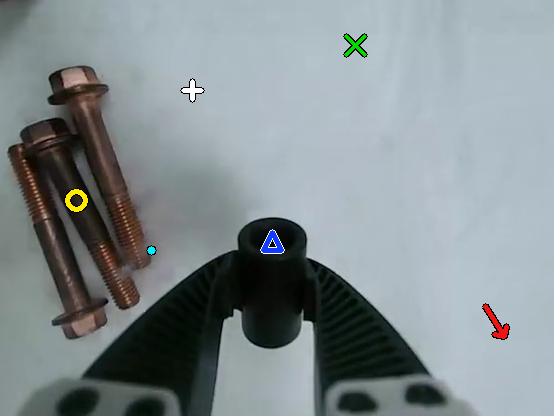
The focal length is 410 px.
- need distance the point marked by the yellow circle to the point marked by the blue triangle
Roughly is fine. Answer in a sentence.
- My estimate is 3 inches.
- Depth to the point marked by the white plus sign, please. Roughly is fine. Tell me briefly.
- Around 6 inches.
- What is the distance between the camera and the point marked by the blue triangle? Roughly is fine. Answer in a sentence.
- That's 5 inches.
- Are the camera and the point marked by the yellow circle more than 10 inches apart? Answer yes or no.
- No
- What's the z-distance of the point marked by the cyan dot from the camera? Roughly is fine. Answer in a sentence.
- It's about 7 inches away.
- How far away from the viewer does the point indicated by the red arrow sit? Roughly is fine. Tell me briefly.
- 6 inches.
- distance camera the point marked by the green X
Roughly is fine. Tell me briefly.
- 6 inches, roughly.
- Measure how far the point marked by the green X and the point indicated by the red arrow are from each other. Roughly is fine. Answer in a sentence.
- I'd say 5 inches.
